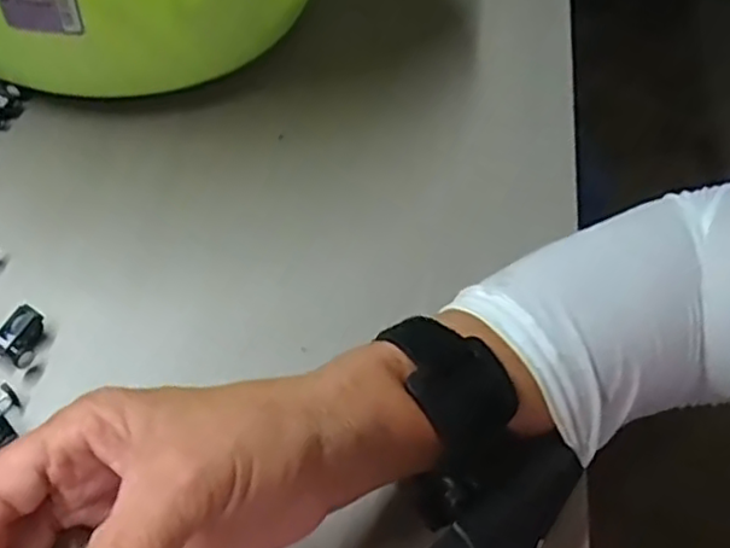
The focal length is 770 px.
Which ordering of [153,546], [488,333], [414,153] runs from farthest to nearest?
[414,153], [488,333], [153,546]

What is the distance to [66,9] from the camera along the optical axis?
389mm

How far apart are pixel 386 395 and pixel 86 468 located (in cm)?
9.9

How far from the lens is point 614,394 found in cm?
30.7

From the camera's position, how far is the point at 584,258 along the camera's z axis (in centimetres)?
31.8

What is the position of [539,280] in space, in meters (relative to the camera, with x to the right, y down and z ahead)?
(0.069, 0.004, 0.312)

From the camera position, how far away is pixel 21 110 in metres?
0.47

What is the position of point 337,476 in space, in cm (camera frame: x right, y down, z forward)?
(-0.9, 6.6, 24.4)

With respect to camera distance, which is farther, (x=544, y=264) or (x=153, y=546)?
(x=544, y=264)

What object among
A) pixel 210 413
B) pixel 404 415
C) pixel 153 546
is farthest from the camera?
pixel 404 415

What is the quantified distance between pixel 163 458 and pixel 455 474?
0.373 feet

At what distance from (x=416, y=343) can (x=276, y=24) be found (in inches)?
10.75

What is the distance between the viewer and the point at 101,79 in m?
0.44

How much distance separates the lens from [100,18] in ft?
1.30

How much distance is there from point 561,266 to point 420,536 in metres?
0.12

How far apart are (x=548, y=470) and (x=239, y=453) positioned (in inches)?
5.54

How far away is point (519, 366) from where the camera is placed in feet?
0.95

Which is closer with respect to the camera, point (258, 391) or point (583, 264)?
point (258, 391)

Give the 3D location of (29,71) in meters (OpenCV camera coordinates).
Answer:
(-0.189, -0.113, 0.435)

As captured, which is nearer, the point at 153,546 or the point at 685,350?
the point at 153,546

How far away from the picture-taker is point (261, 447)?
22.2cm

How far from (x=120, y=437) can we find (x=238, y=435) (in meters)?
0.04

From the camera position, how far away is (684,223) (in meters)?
0.34
